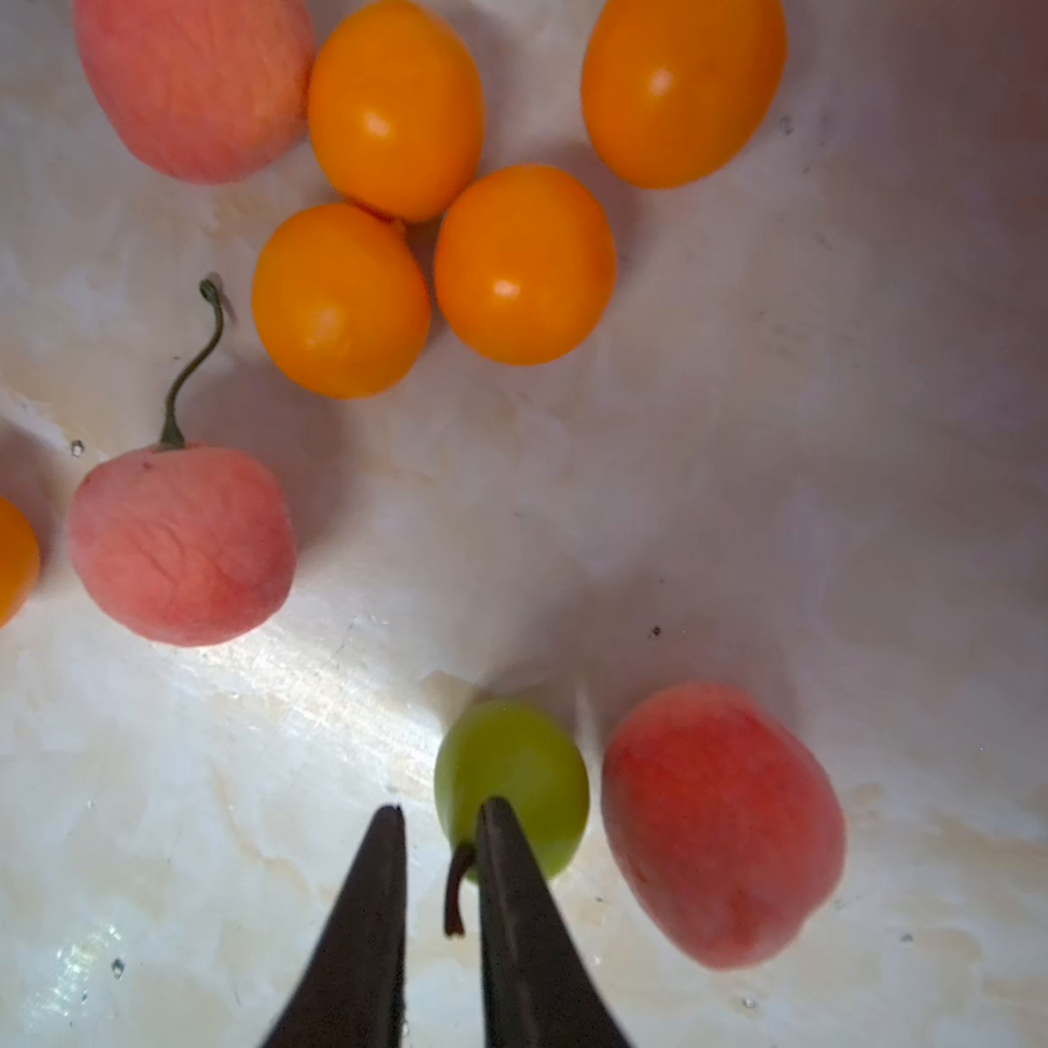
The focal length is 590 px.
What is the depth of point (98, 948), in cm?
15.2
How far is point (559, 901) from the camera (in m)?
0.137
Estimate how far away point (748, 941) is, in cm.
9.3
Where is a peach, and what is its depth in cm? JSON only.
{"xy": [197, 71], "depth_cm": 9.4}
